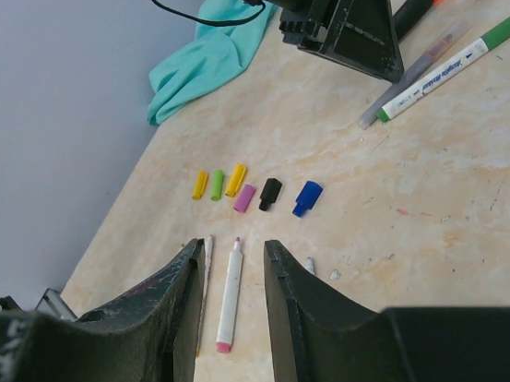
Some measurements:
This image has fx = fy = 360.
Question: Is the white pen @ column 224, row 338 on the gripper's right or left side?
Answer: Left.

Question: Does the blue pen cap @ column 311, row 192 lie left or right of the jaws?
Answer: Right, as far as I can tell.

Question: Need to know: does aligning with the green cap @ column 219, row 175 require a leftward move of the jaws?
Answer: yes

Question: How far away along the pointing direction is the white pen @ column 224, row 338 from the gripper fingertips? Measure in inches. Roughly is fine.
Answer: 1 in in the pointing direction.

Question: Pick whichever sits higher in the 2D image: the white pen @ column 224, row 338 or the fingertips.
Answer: The fingertips are higher in the 2D image.

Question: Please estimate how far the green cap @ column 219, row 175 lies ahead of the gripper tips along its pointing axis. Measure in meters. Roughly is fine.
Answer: That'd be 0.24 m.

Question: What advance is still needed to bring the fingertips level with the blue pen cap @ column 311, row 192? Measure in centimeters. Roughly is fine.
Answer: 14 cm ahead.

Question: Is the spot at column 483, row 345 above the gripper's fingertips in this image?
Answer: No.

